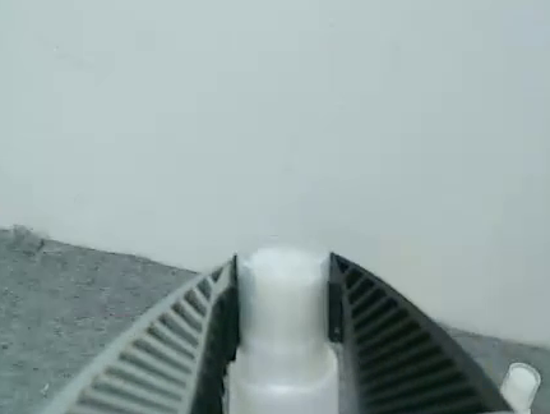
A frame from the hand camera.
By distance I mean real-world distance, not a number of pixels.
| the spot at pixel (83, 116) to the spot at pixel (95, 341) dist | 19.6 centimeters |
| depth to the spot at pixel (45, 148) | 54.1 centimeters |
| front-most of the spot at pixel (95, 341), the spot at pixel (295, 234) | The spot at pixel (95, 341) |
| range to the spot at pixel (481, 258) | 54.4 centimeters |
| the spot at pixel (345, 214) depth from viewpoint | 53.6 centimeters |
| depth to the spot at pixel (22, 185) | 56.7 centimeters |
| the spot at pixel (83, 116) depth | 51.8 centimeters |
